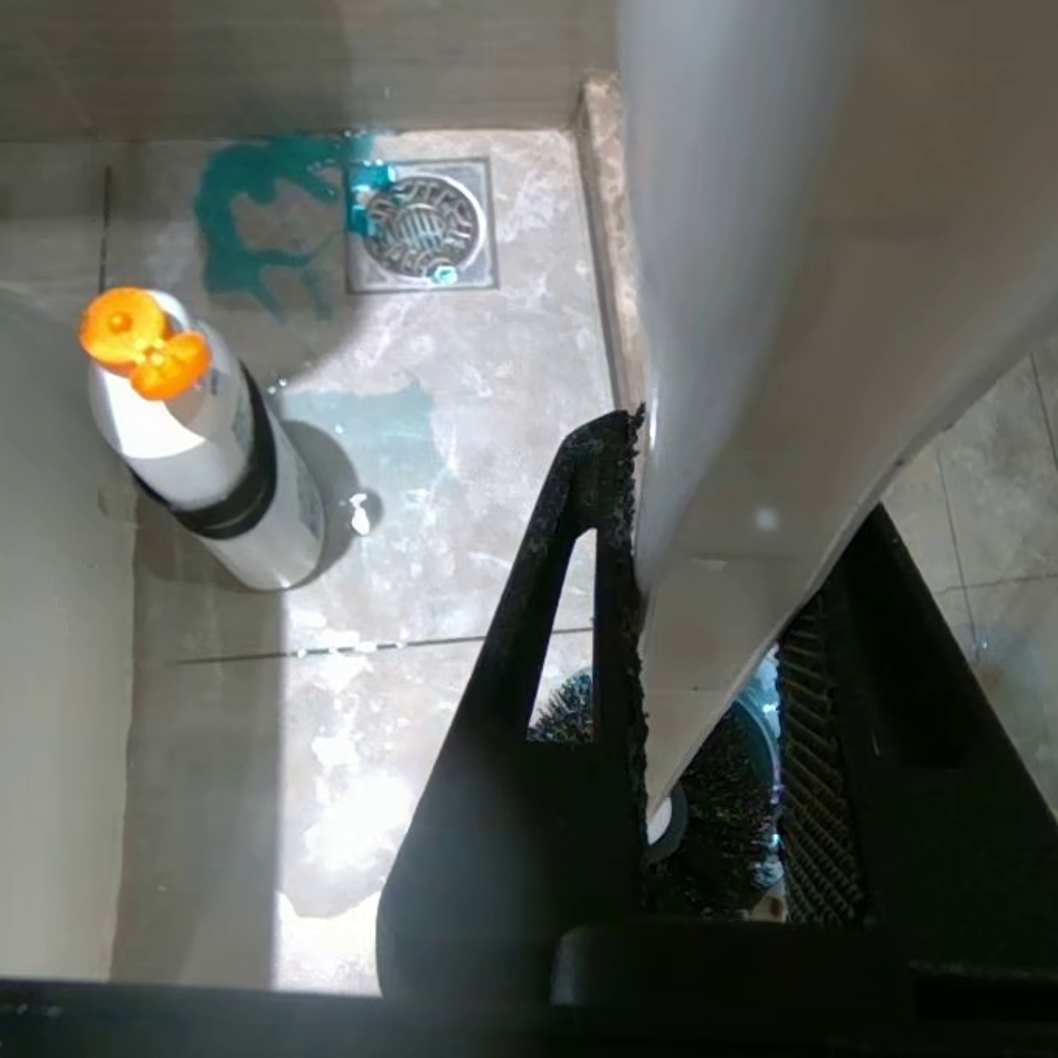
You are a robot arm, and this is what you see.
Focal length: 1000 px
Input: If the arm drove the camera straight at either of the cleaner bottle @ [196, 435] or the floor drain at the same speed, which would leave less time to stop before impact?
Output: the cleaner bottle
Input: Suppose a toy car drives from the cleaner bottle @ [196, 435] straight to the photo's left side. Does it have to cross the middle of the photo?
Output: no
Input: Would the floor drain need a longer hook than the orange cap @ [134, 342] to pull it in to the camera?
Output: yes
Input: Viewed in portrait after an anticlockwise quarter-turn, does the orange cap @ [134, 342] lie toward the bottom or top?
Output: bottom
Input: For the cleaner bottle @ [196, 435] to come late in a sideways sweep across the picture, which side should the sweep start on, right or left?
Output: right
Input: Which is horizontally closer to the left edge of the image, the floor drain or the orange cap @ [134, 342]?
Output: the orange cap
